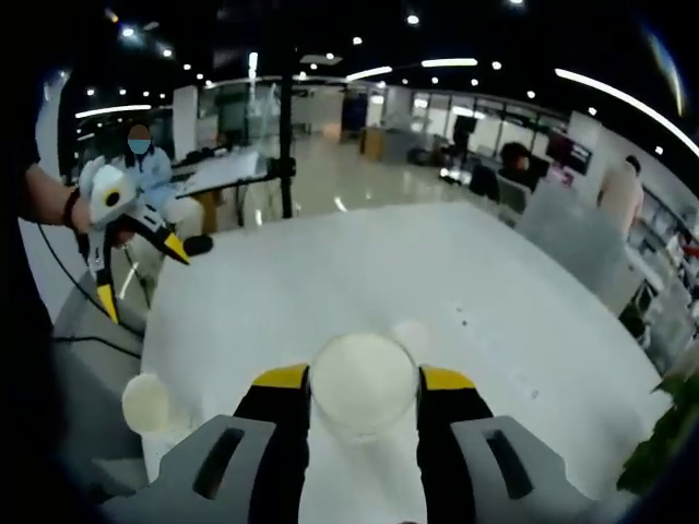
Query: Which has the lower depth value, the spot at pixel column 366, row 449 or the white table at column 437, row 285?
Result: The spot at pixel column 366, row 449
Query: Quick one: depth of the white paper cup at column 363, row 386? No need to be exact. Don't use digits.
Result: Ten centimetres
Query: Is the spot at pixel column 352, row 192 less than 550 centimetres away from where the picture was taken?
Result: Yes
